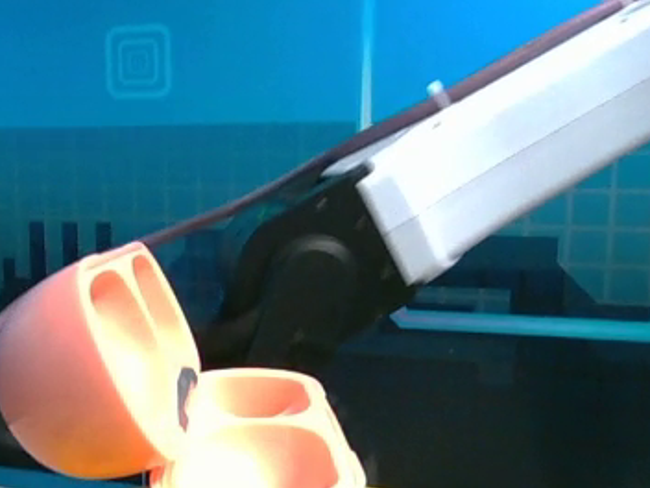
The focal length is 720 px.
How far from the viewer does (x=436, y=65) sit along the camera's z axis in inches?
27.77

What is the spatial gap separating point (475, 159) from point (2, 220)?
0.672 metres

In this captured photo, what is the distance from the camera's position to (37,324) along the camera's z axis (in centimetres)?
7.7

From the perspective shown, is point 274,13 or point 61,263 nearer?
point 274,13

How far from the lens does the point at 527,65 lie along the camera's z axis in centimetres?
31.9

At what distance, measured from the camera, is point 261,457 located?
0.256 feet

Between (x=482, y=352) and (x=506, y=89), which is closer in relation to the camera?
(x=506, y=89)

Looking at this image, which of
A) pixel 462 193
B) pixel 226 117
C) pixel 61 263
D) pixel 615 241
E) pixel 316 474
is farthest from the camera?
pixel 61 263

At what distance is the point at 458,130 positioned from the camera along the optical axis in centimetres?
29.7

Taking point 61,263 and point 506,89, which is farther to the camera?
point 61,263

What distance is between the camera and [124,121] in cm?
77.0

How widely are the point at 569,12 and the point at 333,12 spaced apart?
8.50 inches

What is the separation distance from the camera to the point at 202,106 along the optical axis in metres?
0.753

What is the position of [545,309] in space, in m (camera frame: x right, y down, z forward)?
(0.209, 0.063, 0.709)

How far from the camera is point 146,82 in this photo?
29.95 inches

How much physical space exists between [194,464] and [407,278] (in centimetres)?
21.8

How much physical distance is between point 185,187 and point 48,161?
0.168 m

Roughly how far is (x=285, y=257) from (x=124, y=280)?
17.3 centimetres

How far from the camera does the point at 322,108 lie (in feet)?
2.394

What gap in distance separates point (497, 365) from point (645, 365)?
0.131 metres

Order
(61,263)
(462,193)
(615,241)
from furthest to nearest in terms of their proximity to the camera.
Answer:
(61,263)
(615,241)
(462,193)

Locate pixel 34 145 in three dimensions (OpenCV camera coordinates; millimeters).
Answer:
(-331, -113, 793)

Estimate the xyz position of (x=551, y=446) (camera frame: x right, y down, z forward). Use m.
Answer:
(0.219, 0.198, 0.719)
